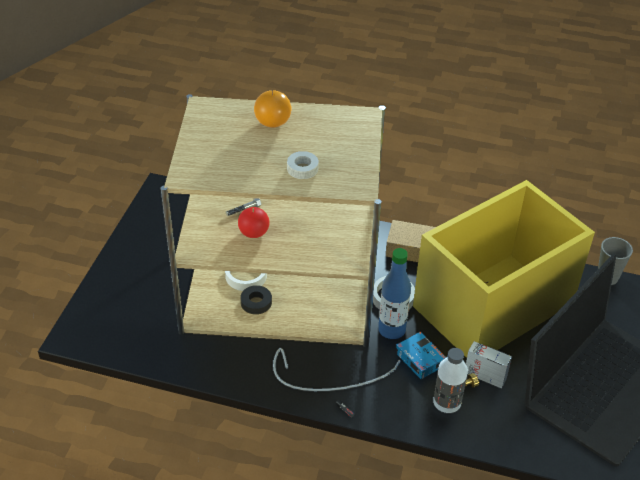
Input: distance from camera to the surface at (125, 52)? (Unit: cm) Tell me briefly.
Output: The depth is 409 centimeters.
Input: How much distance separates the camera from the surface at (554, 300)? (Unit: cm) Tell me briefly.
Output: About 214 centimeters from the camera.
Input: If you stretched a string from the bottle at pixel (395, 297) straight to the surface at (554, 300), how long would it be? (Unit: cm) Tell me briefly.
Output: Best guess: 37 centimeters.
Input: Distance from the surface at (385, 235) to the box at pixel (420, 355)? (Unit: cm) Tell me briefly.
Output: 39 centimeters or so.
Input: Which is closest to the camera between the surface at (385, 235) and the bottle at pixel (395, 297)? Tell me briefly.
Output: It looks like the bottle at pixel (395, 297) is nearer.
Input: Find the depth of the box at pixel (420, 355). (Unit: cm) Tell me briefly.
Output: Estimated at 207 centimeters.
